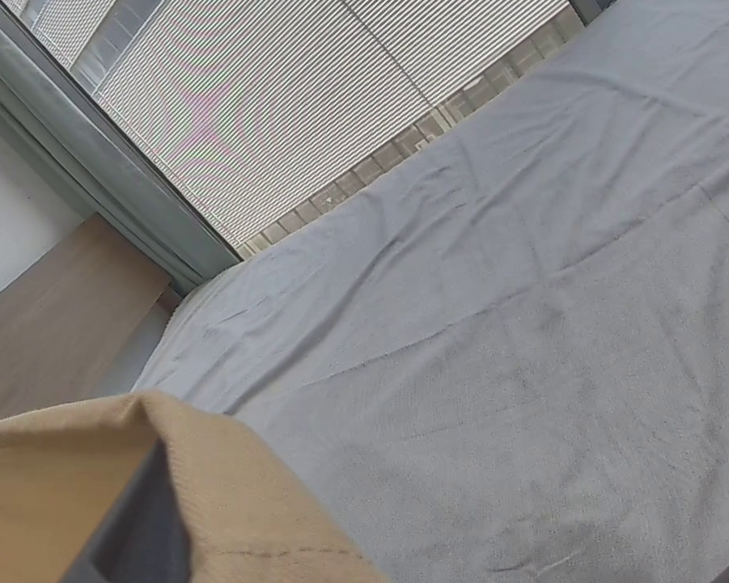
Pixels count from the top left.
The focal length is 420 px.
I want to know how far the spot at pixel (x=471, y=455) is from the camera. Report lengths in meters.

0.430

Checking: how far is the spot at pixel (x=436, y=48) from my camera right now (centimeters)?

107.9

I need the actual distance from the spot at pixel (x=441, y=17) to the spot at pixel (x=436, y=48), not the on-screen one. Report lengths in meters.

0.087

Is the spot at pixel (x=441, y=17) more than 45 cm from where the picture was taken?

Yes

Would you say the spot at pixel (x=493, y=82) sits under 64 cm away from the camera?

No

